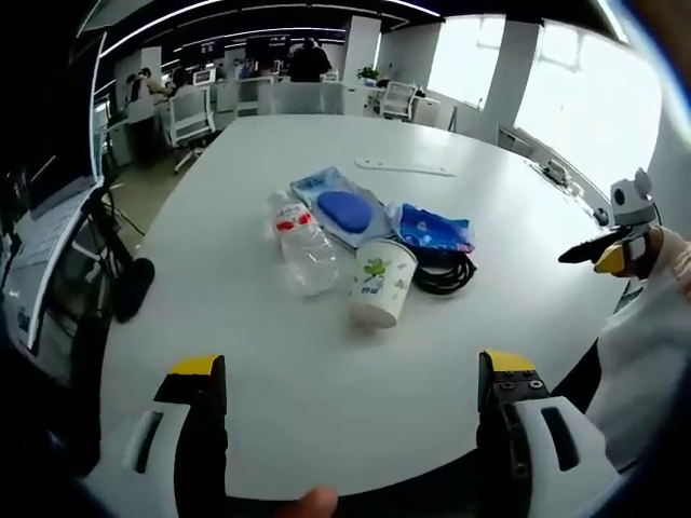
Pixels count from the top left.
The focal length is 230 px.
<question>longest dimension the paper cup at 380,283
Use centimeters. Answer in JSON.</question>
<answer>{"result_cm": 9.6}</answer>
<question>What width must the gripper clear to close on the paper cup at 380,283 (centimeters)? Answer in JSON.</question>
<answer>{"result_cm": 6.0}</answer>
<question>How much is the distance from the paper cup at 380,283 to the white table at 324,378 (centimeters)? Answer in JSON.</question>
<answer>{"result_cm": 11.1}</answer>
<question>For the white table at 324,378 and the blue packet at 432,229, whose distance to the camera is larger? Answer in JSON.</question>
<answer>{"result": "blue packet"}</answer>
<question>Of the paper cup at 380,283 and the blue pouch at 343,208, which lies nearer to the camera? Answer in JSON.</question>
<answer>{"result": "paper cup"}</answer>
